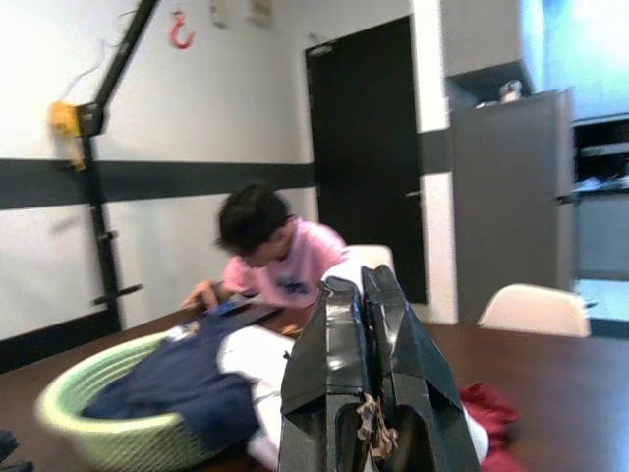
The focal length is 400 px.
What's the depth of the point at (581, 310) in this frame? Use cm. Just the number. 83.2
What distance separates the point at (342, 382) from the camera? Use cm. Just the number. 6.9
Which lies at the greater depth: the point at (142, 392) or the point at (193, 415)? point at (142, 392)
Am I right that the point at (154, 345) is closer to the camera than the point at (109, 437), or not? No
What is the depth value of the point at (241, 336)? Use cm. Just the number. 52.6
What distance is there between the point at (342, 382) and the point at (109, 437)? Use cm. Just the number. 41.4
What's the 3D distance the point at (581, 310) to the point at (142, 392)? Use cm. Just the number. 85.1
